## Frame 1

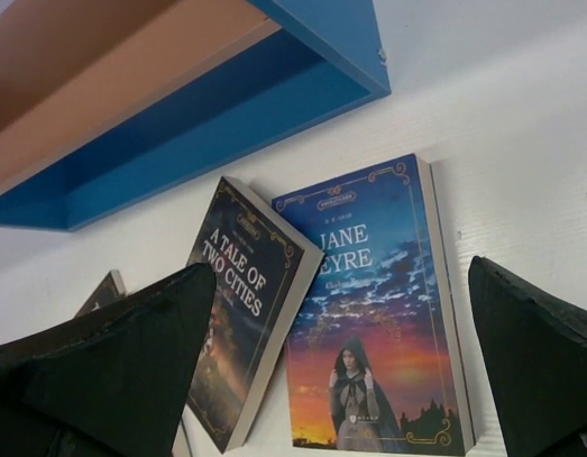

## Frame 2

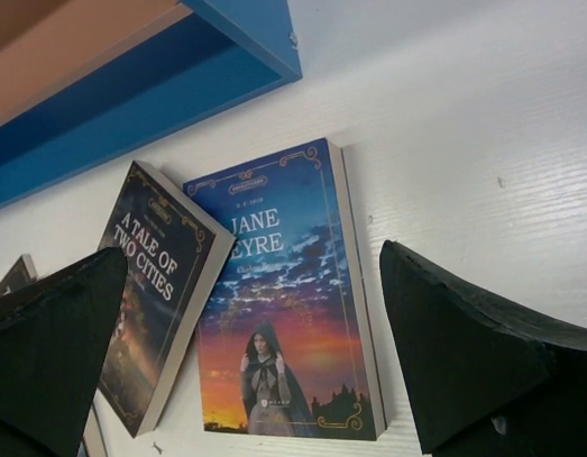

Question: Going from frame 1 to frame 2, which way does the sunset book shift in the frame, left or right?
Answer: Left

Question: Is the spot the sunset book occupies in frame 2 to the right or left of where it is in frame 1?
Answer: Left

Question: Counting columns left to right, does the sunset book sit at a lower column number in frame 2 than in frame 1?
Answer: Yes

